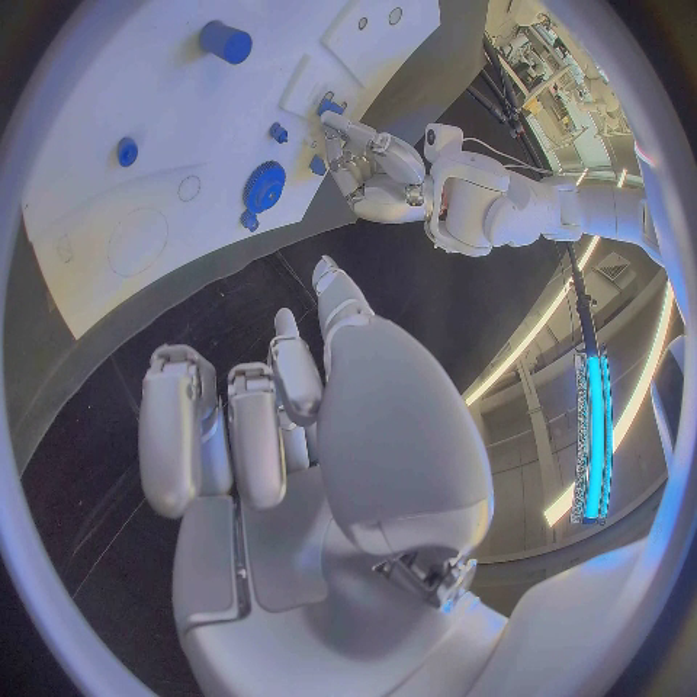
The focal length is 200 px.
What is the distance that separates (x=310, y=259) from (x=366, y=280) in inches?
12.24

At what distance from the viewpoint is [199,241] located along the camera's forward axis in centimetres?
18.4

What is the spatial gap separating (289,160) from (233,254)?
14.2 cm

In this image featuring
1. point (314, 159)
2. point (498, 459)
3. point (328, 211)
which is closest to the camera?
point (314, 159)

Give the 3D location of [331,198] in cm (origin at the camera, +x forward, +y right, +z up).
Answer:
(40.2, -2.2, 27.8)

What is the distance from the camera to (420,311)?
100.6 cm

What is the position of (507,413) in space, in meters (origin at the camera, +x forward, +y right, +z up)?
(2.022, 2.227, -0.692)

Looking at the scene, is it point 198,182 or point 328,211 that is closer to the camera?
point 198,182

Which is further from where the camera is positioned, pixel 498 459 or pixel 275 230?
pixel 498 459

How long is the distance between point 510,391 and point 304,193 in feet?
9.678

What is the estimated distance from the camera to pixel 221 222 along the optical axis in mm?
195

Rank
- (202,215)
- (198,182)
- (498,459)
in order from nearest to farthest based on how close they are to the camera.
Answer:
(198,182) → (202,215) → (498,459)

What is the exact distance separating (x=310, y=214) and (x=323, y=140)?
0.556 ft

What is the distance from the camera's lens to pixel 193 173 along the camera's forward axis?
0.383 ft

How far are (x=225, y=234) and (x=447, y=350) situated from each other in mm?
1140

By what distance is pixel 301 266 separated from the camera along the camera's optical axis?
3.224 feet

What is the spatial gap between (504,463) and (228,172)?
10.923 ft

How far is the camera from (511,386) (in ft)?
6.569

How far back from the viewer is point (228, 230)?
21.6cm

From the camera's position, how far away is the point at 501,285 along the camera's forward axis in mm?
857

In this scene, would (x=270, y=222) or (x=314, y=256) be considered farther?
(x=314, y=256)

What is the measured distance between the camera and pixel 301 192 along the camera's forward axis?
0.291 m

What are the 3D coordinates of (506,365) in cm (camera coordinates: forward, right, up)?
(176.9, 187.3, -15.0)
